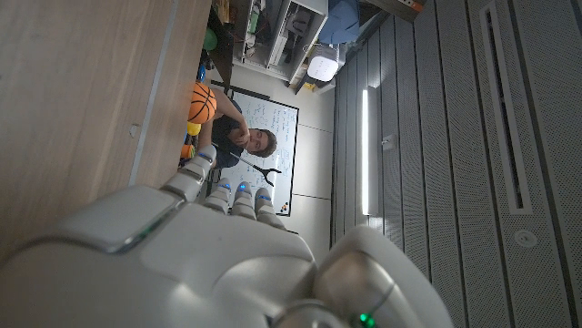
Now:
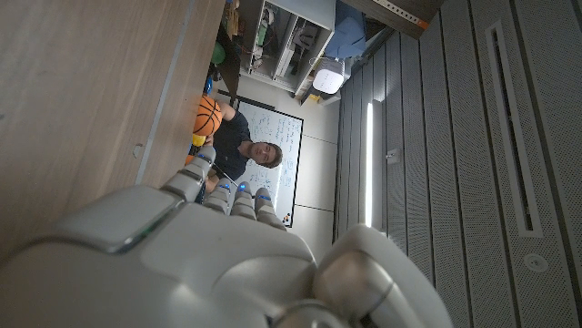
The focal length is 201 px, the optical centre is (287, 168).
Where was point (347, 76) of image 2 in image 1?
[342, 62]
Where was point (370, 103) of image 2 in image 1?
[365, 90]
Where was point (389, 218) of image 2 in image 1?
[386, 205]
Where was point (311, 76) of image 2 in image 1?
[305, 64]
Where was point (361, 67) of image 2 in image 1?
[356, 54]
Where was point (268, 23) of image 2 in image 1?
[260, 9]
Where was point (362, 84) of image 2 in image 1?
[357, 70]
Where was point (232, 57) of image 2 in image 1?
[224, 43]
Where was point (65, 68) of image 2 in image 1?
[57, 34]
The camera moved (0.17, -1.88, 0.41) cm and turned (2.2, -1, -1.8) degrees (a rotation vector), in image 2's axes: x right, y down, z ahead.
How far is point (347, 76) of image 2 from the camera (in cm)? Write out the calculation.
In image 1: (342, 62)
Lens distortion: small, but non-square pixels can throw off triangulation
Depth ≈ 258.9 cm
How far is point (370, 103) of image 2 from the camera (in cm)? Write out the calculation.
In image 1: (365, 90)
Lens distortion: small, but non-square pixels can throw off triangulation
Depth ≈ 220.6 cm
